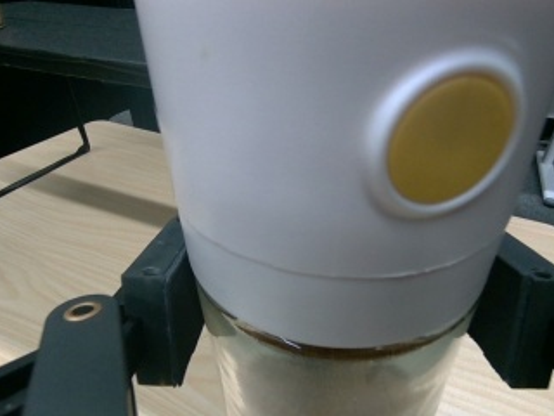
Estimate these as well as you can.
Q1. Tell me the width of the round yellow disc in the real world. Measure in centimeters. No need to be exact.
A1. About 2cm

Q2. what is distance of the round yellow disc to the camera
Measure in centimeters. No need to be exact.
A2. About 5cm

